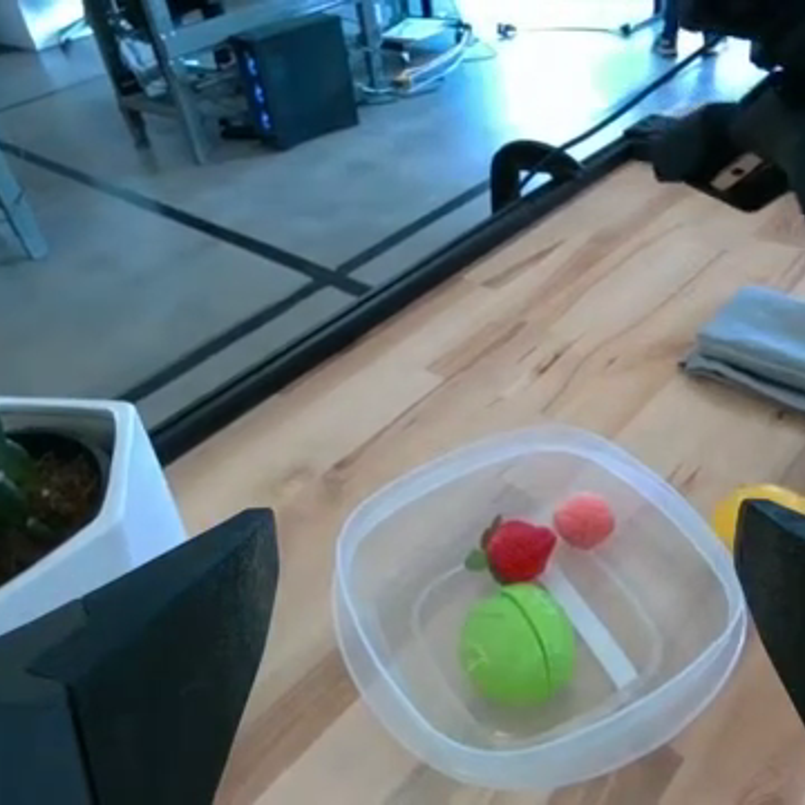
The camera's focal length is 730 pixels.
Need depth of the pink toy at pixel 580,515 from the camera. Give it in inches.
About 15.4 inches.
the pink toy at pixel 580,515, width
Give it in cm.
About 3.0 centimetres.
